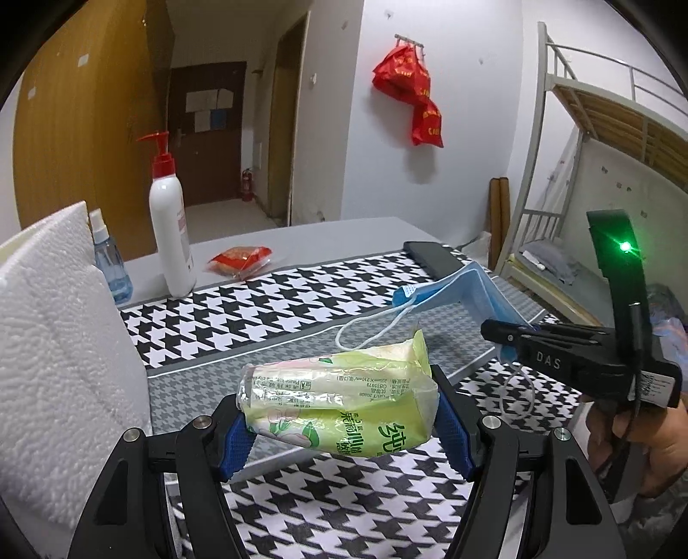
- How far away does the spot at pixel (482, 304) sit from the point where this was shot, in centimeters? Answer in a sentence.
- The range from the camera to the spot at pixel (482, 304) is 21.8cm.
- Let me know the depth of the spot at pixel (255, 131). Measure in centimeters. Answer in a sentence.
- The spot at pixel (255, 131) is at a depth of 277.0cm.
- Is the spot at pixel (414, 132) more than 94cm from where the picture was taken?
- Yep
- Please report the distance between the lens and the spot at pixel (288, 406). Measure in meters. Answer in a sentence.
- The spot at pixel (288, 406) appears at a camera distance of 0.082m.
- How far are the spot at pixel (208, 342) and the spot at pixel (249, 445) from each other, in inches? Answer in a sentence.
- The real-world distance between the spot at pixel (208, 342) and the spot at pixel (249, 445) is approximately 7.1in.
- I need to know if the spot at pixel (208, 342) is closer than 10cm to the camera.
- Nope
